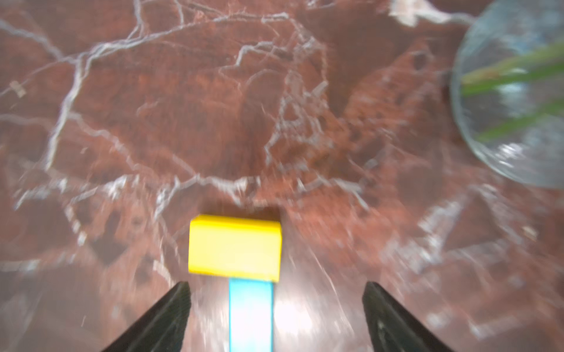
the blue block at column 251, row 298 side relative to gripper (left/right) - left
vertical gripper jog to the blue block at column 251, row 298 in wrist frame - down: 39 mm
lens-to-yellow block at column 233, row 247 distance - 129 mm
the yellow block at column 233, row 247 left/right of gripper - left
